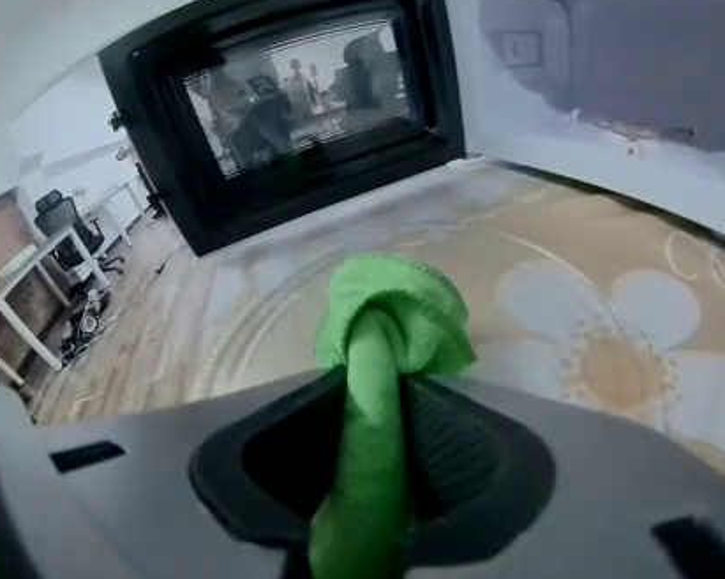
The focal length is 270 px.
<question>Which is nearest the camera out of the point at (374, 18) and the cloth at (388, 315)? Reply in plain English.</question>
<answer>Comparing the point at (374, 18) and the cloth at (388, 315), the smaller distance from the camera belongs to the cloth at (388, 315).</answer>
<question>Camera-to-point at (277, 150) range? Reply in plain English.</question>
<answer>In this image, the depth of the point at (277, 150) is roughly 24.4 cm.</answer>
<question>Depth reading at the point at (251, 350)? Reply in plain English.</question>
<answer>Looking through the camera, the point at (251, 350) is about 17.4 cm away.</answer>
<question>Between the point at (327, 13) and the point at (424, 75), which is further from where the shot was taken? Reply in plain English.</question>
<answer>Depth comparison of the point at (424, 75) and the point at (327, 13): the farther is the point at (424, 75).</answer>
<question>In this picture, how far from the camera is the point at (489, 198)? Reply in plain English.</question>
<answer>From the viewpoint of this photo, the point at (489, 198) is 23.5 cm away.</answer>
<question>How far do you reckon the point at (327, 13) is from the cloth at (388, 315)? Reply in plain English.</question>
<answer>The segment joining the point at (327, 13) and the cloth at (388, 315) has a length of 27.1 cm.</answer>
<question>In the actual world, the point at (489, 198) is how far from the point at (544, 22)? Reply in plain English.</question>
<answer>Going straight from the point at (489, 198) to the point at (544, 22) covers 31.7 cm.</answer>
<question>Using depth, how far is the point at (374, 18) from the point at (424, 75)? Reply in plain English.</question>
<answer>From the point at (374, 18) to the point at (424, 75) it is 8.0 cm.</answer>
